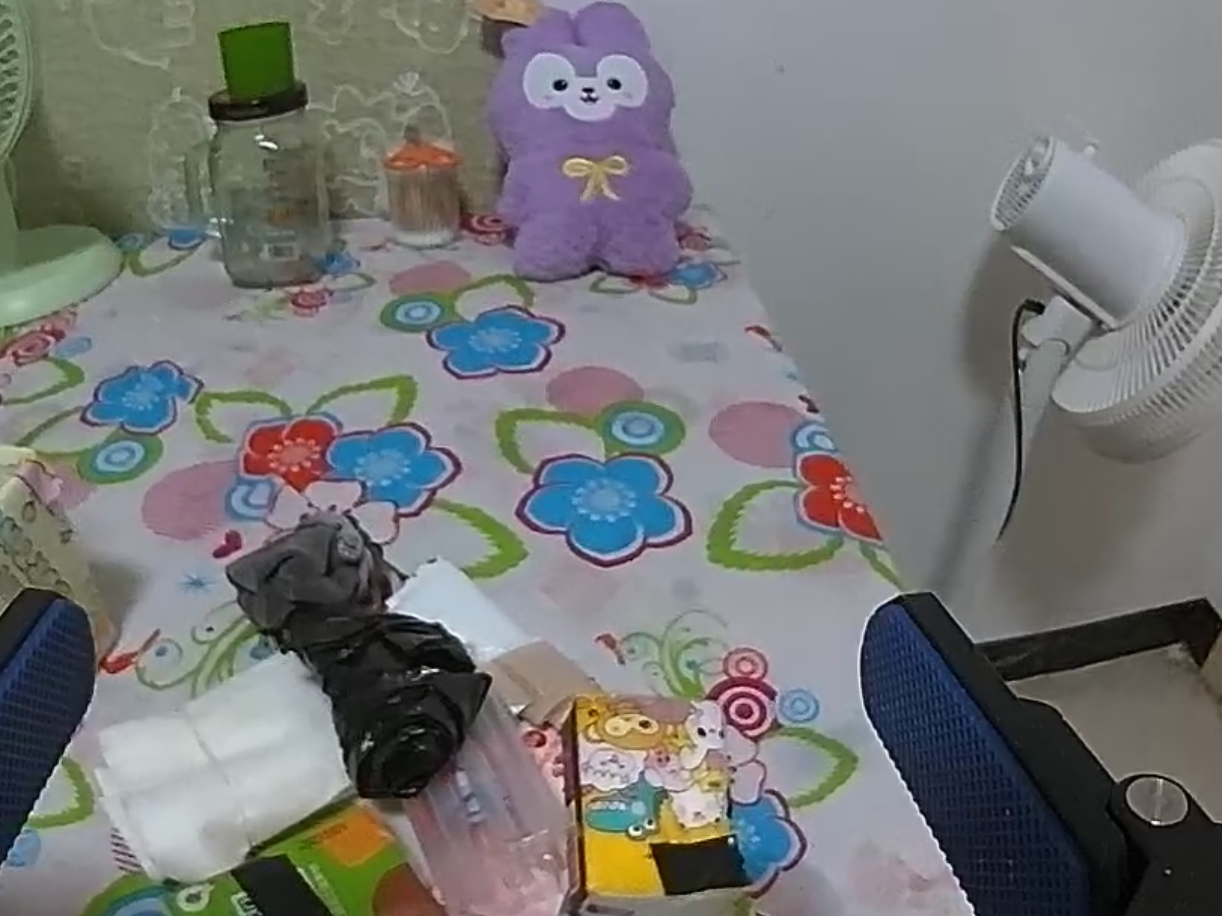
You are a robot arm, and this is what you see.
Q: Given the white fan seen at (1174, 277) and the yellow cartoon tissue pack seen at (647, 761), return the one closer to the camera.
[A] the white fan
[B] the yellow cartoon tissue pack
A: B
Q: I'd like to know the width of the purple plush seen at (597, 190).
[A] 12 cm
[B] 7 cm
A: A
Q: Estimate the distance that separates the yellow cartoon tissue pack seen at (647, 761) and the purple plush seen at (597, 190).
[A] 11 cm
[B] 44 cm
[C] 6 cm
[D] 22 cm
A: B
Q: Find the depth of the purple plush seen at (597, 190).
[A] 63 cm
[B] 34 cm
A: A
